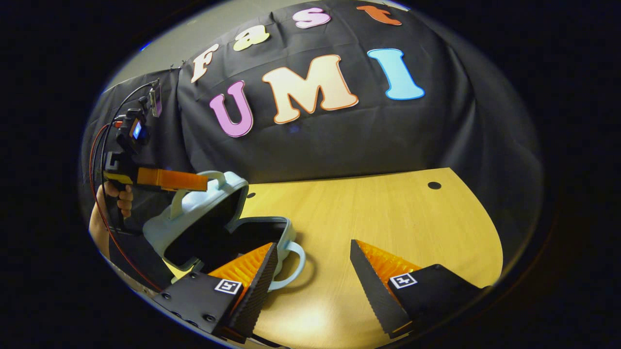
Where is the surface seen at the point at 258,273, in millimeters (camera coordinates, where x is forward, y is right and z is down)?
(85, -37, 75)

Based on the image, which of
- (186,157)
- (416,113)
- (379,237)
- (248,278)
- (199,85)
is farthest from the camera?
(186,157)

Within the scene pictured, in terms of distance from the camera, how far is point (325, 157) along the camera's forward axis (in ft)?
2.288

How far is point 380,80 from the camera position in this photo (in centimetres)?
47.4

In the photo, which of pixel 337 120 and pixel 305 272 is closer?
pixel 305 272

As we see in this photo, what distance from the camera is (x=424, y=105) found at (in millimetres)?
460

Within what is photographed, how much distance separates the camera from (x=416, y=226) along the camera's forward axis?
354 millimetres

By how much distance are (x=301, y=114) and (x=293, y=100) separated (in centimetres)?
8.4

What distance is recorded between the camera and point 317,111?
1.982 ft

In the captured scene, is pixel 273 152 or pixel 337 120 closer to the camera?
pixel 337 120

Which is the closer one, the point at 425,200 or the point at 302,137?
the point at 425,200

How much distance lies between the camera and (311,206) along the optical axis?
1.933ft

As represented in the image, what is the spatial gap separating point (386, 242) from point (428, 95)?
677mm

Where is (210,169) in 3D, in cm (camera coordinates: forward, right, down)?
(90.5, -68.8, -6.8)

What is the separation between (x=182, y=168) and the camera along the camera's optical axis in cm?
81.3

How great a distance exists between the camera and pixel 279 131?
68.0cm

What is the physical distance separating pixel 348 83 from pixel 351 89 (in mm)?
35

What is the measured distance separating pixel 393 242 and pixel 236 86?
3.177ft

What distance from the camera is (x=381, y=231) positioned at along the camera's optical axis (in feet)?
1.257

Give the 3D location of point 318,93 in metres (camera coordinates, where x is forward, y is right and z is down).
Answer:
(0.566, 0.028, -0.409)

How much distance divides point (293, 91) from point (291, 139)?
257 mm

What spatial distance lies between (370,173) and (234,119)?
2.473ft

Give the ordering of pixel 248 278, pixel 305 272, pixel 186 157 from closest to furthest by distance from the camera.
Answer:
1. pixel 248 278
2. pixel 305 272
3. pixel 186 157
